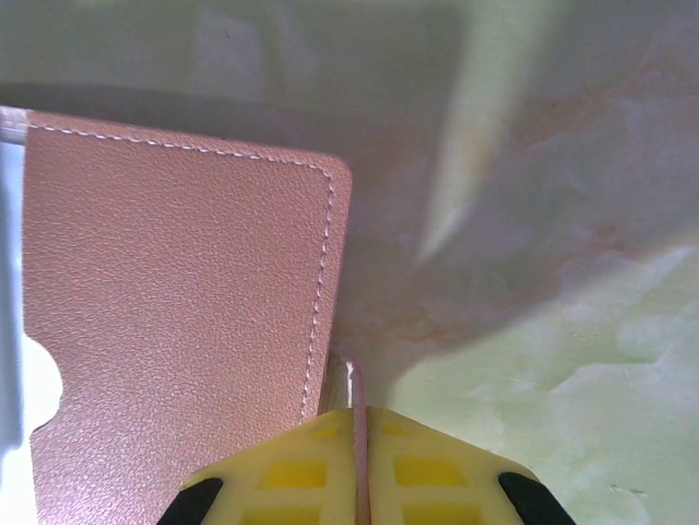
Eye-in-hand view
The depth of pixel [164, 280] is 3.2 inches.
From the viewpoint of this photo, pixel [495, 438] is 4.2 inches away.
How much farther pixel [534, 389] is than pixel [306, 208] from the camera: 0.9 inches.
From the viewpoint of this photo, pixel [642, 251] is 3.8 inches away.
